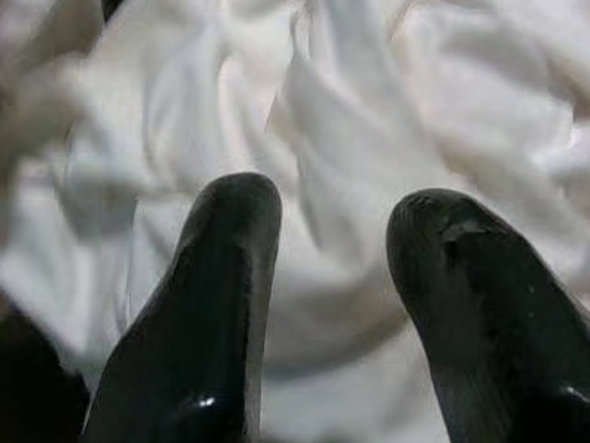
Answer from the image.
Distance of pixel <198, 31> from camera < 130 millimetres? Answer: no
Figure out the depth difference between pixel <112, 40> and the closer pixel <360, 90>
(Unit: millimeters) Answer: 48 millimetres
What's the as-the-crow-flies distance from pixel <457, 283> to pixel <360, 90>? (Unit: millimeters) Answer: 113 millimetres
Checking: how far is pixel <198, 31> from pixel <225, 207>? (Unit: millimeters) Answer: 149 millimetres
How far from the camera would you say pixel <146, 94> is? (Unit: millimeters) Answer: 213 millimetres
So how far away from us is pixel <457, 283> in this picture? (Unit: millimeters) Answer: 77 millimetres
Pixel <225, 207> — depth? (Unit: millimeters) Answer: 87 millimetres
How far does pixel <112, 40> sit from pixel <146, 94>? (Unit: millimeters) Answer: 34 millimetres
